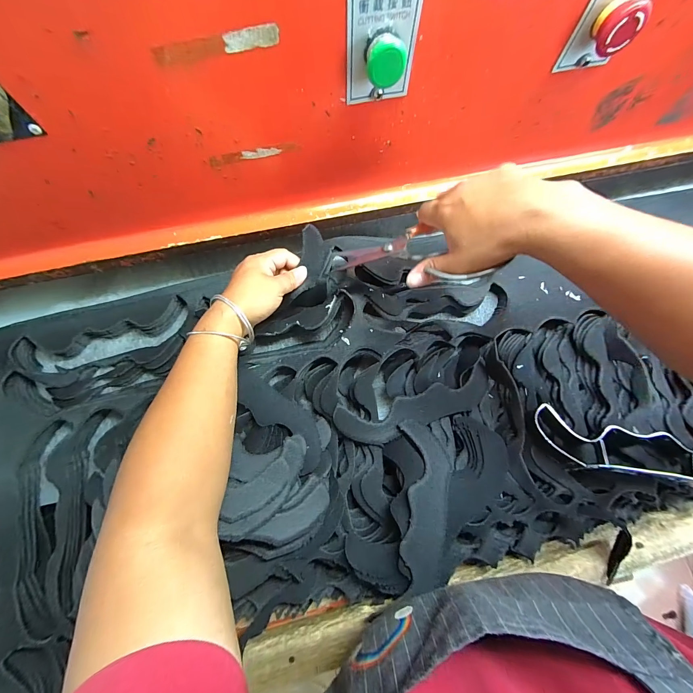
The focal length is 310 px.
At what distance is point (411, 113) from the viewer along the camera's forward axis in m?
0.32

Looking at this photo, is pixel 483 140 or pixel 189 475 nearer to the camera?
pixel 189 475

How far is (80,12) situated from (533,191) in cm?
34.0

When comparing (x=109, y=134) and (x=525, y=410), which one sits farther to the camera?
(x=525, y=410)

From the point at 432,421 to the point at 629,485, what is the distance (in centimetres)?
23.7

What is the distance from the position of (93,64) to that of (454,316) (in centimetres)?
45.8

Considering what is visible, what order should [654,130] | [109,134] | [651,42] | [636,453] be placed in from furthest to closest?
[654,130]
[636,453]
[651,42]
[109,134]

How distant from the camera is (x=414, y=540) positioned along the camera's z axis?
1.064ft

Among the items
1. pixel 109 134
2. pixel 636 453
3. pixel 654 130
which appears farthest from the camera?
pixel 654 130

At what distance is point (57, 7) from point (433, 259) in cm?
32.3

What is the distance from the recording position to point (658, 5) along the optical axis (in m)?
0.28

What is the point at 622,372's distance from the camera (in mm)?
439

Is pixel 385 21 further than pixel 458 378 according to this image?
No

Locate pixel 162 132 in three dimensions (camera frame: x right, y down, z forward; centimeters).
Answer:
(-17.2, -20.0, 28.9)

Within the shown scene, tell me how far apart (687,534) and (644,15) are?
0.54 meters

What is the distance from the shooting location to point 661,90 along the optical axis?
36.5cm

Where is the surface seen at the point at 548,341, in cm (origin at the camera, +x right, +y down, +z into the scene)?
(29.1, -0.7, 44.4)

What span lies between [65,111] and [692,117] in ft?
2.38

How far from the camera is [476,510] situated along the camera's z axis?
1.172 feet

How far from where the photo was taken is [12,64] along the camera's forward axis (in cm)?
22.2

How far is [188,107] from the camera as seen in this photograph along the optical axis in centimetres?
27.4

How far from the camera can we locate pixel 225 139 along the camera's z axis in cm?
30.6

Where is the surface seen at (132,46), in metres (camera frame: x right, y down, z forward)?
(-0.158, -0.222, 0.227)
